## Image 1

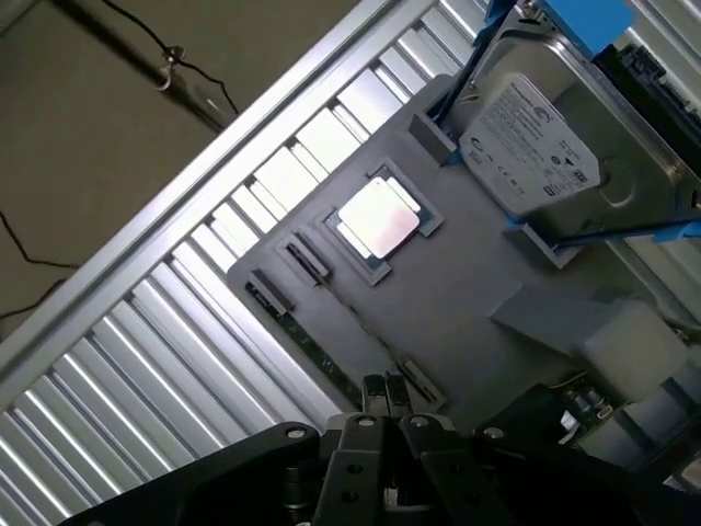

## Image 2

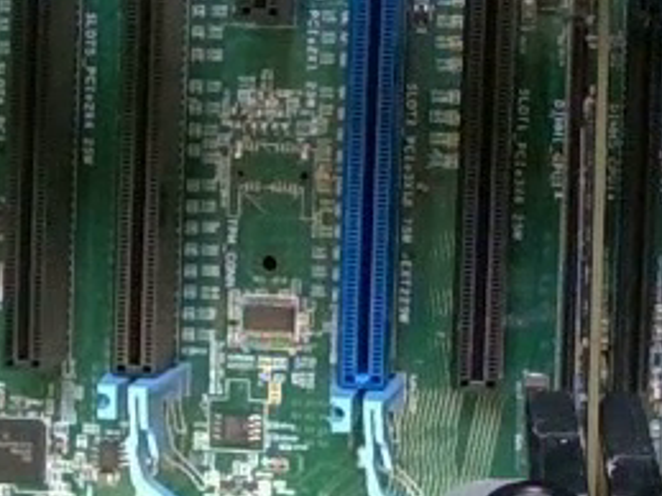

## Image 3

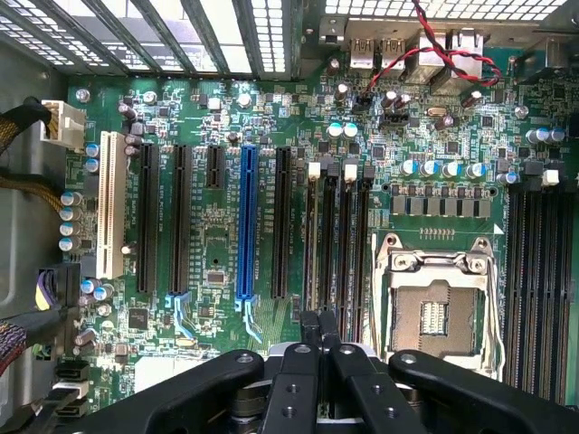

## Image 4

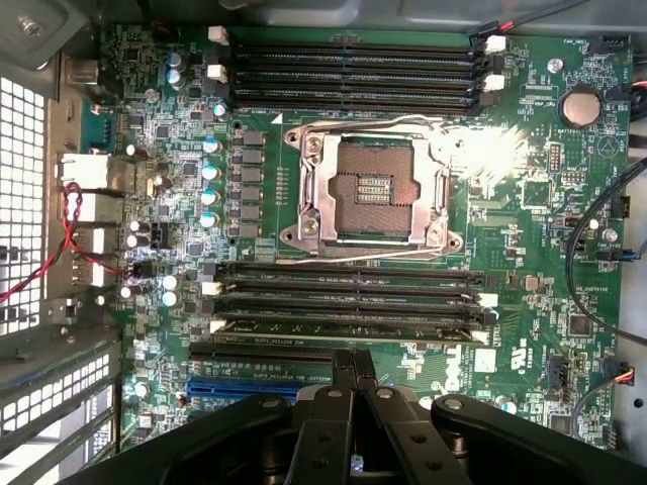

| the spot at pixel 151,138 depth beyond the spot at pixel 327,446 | 15.0 centimeters |
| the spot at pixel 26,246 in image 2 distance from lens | 19.3 centimeters |
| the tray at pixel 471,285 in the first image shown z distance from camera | 28.9 centimeters |
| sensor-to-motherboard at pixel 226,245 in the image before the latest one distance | 21.9 centimeters |
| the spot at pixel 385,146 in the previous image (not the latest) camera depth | 21.8 centimeters |
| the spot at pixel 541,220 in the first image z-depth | 25.0 centimeters |
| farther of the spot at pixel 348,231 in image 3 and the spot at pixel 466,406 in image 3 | The spot at pixel 348,231 in image 3 |
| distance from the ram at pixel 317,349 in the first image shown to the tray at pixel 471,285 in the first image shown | 11.2 centimeters |
